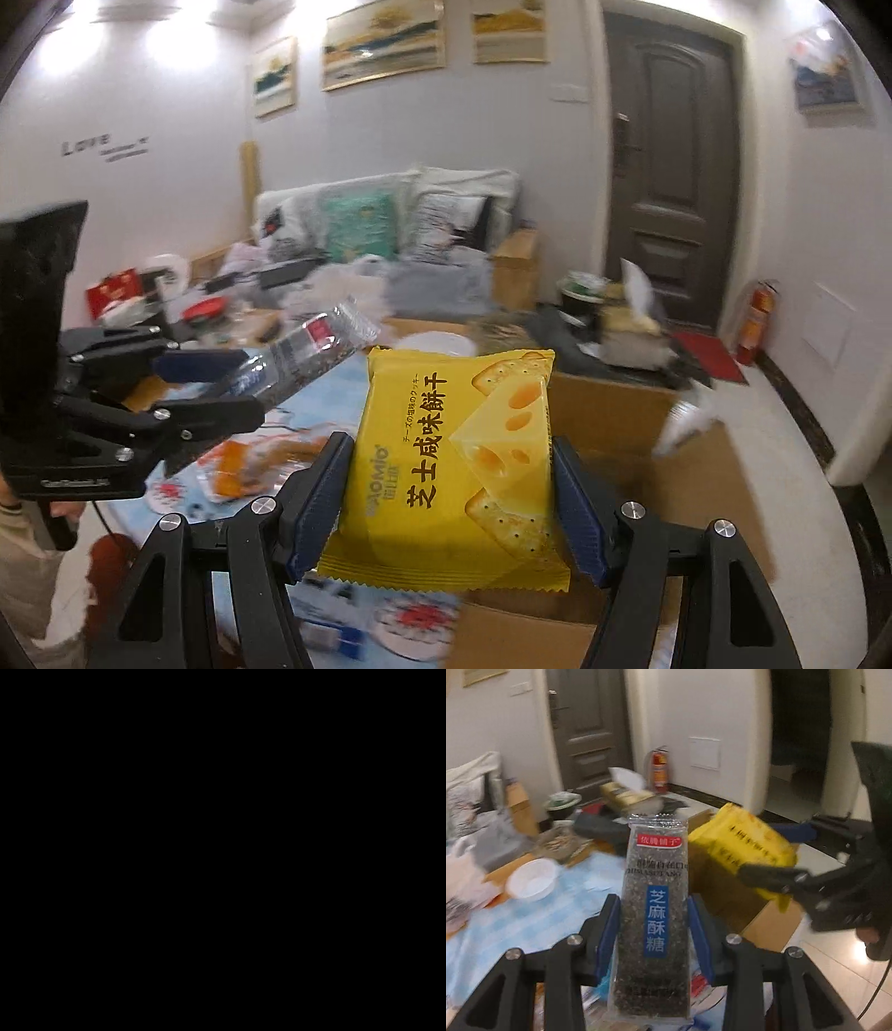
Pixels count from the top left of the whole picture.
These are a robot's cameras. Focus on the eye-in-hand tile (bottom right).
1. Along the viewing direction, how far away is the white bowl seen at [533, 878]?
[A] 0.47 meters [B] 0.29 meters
[A]
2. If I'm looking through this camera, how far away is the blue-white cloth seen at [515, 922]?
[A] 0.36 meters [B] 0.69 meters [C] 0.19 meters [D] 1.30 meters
[A]
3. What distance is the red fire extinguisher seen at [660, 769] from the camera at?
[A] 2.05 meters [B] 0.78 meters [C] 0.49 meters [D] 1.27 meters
[A]
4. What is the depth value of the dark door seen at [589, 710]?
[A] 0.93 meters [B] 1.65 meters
[B]
